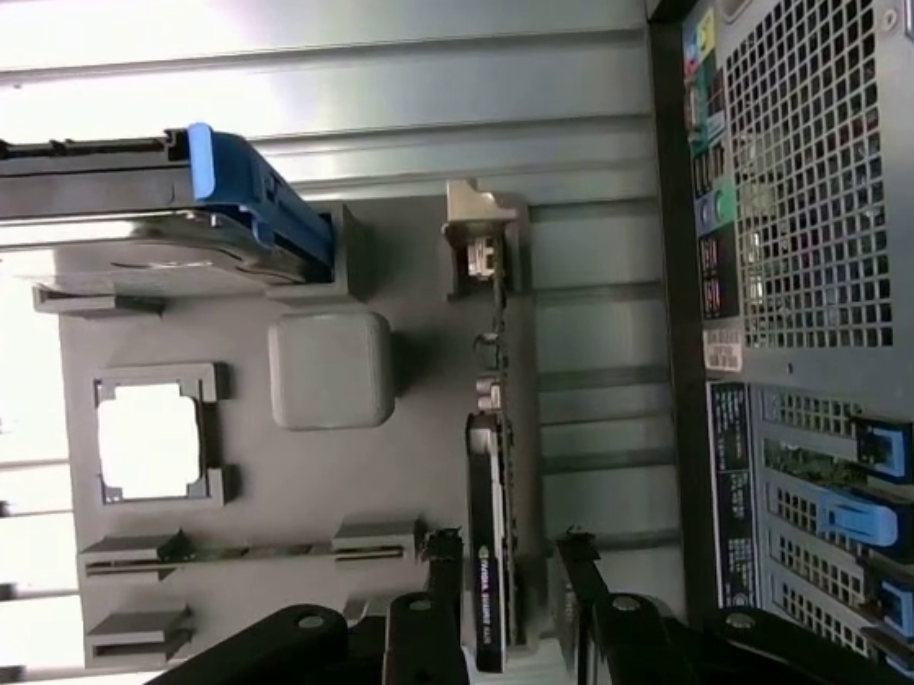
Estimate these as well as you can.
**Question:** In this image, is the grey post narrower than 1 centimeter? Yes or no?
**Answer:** No.

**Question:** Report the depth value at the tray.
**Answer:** 29.8 centimeters.

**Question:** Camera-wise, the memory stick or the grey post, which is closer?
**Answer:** The grey post.

